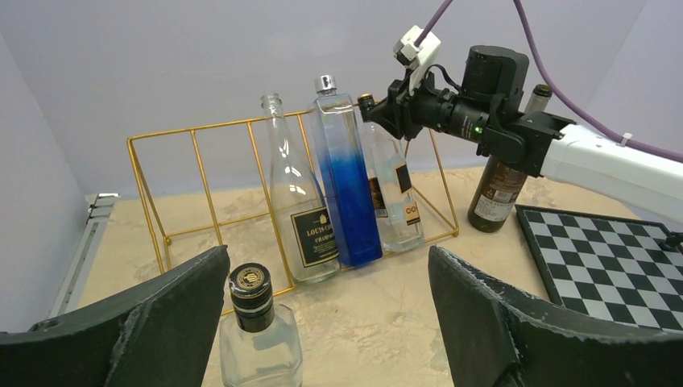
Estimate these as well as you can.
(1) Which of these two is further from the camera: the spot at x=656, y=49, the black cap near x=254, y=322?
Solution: the spot at x=656, y=49
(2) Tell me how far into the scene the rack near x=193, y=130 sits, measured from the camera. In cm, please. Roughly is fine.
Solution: 51 centimetres
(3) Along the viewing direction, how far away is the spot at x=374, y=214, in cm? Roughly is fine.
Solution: 59 centimetres
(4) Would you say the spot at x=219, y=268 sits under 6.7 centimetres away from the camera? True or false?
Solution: false
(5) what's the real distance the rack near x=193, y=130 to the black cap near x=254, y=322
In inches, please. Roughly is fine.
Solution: 14 inches
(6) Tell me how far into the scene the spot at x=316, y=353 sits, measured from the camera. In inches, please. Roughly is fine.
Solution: 19 inches
